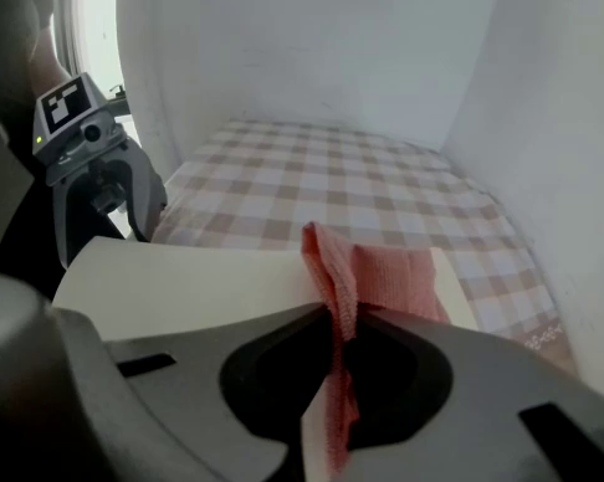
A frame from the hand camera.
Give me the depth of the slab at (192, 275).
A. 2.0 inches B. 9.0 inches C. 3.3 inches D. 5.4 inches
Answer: D
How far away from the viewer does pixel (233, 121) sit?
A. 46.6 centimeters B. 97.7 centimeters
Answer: A
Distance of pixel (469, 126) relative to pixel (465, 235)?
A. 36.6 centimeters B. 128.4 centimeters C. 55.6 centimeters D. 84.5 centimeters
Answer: A
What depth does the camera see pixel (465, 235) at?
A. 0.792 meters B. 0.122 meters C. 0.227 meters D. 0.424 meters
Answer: C
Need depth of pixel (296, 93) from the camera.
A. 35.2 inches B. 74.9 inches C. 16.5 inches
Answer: C
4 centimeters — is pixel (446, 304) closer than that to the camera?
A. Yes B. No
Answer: B
